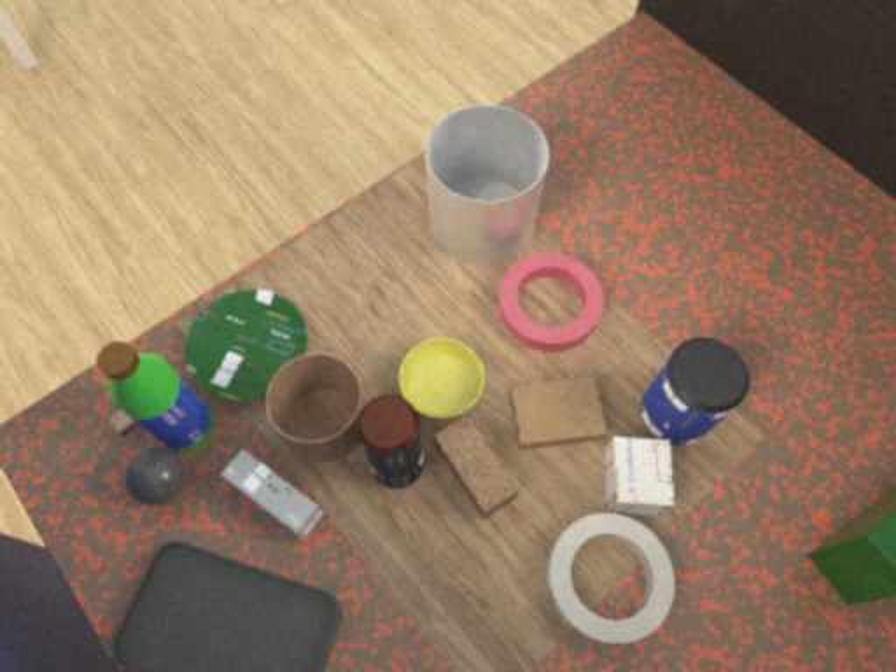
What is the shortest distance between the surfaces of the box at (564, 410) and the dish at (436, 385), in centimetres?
2.8
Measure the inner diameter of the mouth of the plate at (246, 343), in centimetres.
12.9
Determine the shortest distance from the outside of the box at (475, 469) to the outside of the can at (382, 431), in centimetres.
1.5
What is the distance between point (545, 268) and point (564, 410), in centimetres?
17.0
